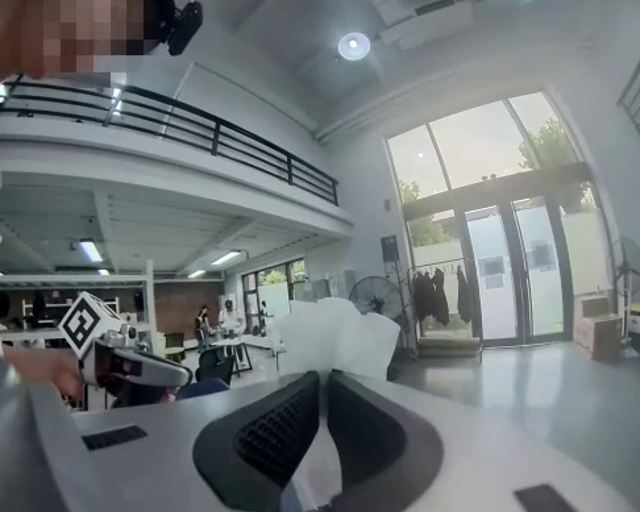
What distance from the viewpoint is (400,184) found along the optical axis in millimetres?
3716

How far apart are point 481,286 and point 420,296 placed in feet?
3.525

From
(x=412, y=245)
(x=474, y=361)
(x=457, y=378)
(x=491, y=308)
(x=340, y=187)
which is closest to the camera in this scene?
(x=457, y=378)

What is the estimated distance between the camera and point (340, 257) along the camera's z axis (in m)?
4.107

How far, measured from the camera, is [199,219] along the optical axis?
9.301 ft

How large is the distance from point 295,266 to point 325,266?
119.4 centimetres

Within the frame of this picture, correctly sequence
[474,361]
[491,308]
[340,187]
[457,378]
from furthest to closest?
[340,187], [491,308], [474,361], [457,378]

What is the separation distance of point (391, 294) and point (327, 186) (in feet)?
8.274

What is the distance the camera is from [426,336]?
3138 millimetres

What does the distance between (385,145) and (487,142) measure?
198.8 cm

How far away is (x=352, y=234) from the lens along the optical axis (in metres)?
3.968

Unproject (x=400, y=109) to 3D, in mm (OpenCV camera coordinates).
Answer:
(1669, -3120, 3539)

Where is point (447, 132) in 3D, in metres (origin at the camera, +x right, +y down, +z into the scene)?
(2.469, -2.497, 3.202)

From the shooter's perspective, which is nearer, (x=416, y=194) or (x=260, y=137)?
(x=260, y=137)

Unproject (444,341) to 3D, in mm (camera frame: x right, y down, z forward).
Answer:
(2089, 1412, 2802)

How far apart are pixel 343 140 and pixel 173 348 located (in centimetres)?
591.8

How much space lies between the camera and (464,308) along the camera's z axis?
2803mm

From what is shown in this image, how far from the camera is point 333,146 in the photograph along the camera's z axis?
449.1 cm

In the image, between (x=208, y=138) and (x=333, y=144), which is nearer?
(x=208, y=138)

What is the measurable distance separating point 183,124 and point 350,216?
317.3 cm

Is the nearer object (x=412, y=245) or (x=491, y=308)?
(x=491, y=308)

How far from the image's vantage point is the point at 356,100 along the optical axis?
3.953 meters

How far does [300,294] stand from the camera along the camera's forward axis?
419.5 centimetres
